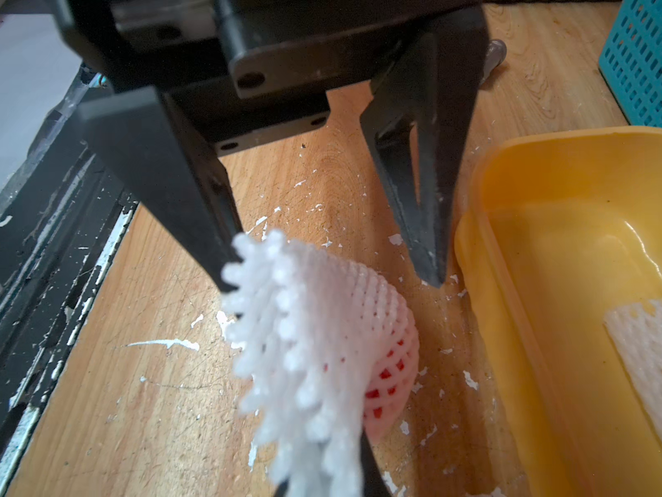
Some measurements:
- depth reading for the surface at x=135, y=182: 70 mm
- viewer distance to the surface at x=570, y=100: 286 mm
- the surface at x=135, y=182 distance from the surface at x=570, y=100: 391 mm
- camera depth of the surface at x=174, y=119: 71 mm
